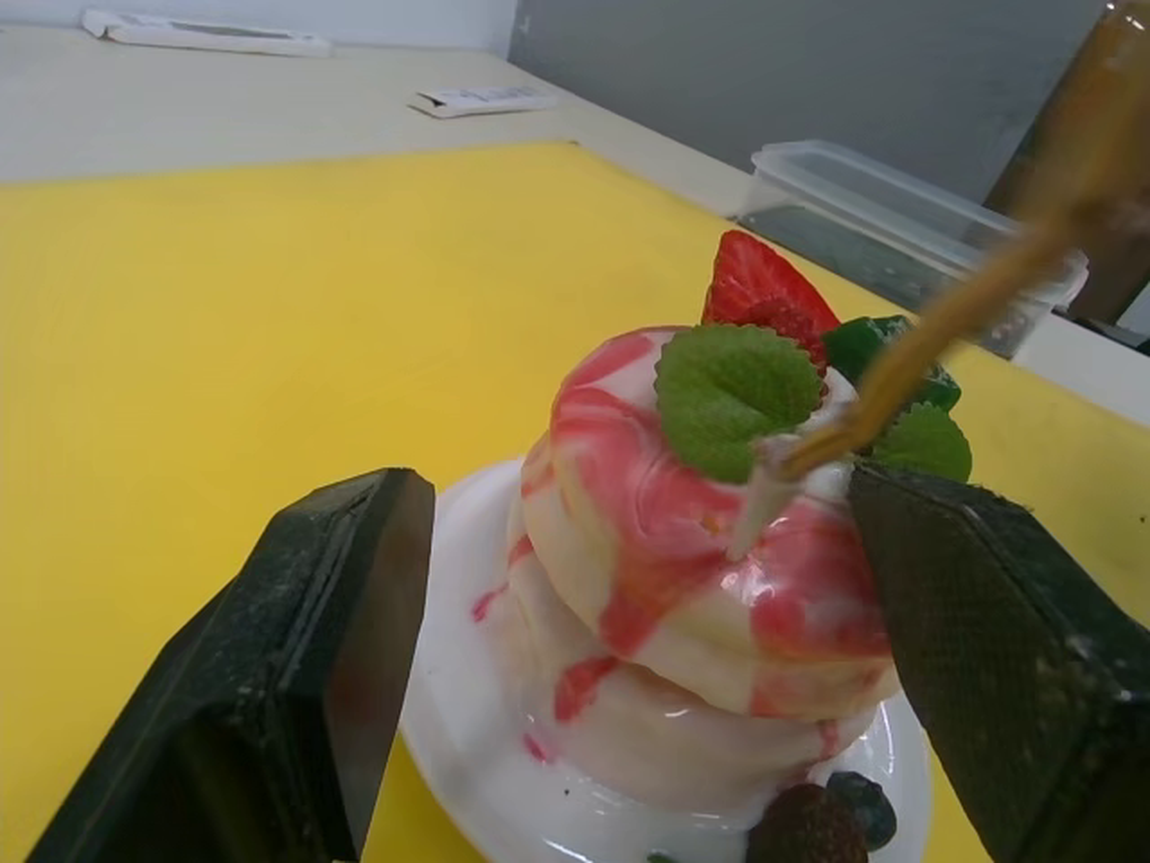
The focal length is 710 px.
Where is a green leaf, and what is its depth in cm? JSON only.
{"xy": [732, 385], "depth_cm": 10.4}
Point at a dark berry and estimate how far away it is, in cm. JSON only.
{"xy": [859, 795], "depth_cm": 13.3}
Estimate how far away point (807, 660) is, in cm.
10.3
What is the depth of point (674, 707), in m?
0.118
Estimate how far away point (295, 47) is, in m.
0.576
